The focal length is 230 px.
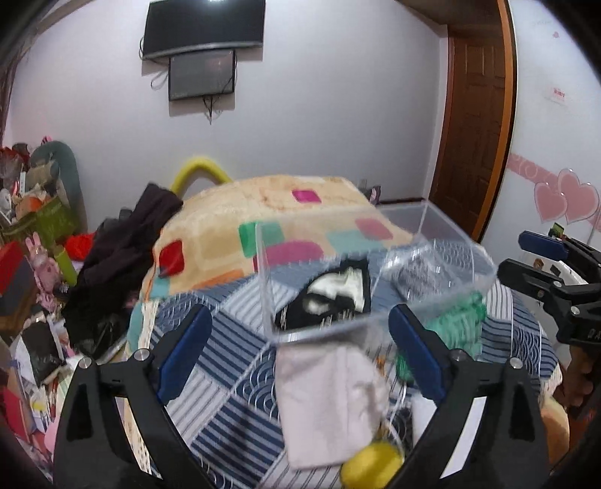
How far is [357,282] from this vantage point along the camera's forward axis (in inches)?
10.09

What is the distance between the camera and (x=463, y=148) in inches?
62.69

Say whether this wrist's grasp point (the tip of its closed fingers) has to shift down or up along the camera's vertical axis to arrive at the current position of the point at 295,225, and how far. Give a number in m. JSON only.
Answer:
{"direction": "up", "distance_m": 0.057}

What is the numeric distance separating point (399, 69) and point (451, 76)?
622 mm

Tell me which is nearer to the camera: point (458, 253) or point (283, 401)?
point (283, 401)

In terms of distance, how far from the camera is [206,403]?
169 mm

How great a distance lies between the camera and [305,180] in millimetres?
898

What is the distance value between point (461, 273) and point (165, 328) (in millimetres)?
380

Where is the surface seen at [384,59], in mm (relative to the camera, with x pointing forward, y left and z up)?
(1305, -654, 1437)

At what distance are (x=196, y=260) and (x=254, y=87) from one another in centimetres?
121.8

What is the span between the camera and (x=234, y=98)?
118.2 cm

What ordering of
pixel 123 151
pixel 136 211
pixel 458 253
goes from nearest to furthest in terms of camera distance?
pixel 458 253 < pixel 136 211 < pixel 123 151

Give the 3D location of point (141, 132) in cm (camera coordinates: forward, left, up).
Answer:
(105.4, 98.4, 68.1)

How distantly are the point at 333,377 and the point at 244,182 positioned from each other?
76.5cm

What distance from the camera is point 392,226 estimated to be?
0.322 metres

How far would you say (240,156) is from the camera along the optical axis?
140.5cm

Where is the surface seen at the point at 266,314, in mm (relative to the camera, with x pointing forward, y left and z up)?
(177, 27, -57)

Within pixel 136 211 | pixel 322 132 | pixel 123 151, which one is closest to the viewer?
pixel 136 211

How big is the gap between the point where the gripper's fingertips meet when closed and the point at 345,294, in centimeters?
11.9

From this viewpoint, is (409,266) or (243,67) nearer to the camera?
(409,266)

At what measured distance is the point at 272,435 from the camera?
150mm

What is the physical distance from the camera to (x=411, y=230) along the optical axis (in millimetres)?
336

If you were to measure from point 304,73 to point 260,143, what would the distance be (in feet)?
1.867

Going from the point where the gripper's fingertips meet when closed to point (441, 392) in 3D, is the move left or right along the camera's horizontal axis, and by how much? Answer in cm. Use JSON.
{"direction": "right", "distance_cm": 4.7}

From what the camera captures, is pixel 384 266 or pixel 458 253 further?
pixel 384 266

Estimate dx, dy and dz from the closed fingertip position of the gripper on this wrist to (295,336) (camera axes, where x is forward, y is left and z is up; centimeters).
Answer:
(2.9, 0.4, -3.4)

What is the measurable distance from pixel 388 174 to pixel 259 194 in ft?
5.186
